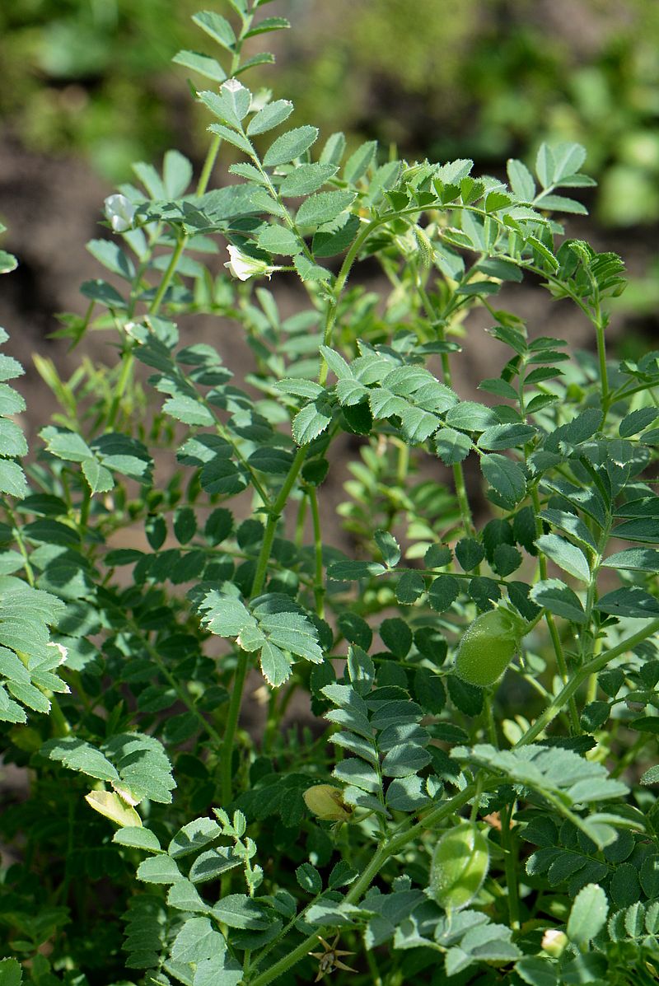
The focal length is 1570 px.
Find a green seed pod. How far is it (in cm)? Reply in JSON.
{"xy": [459, 866], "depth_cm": 35.5}
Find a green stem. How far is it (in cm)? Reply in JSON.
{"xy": [240, 655], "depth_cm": 46.0}
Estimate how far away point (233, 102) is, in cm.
43.6
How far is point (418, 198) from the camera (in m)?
0.404
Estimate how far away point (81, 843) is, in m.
0.492
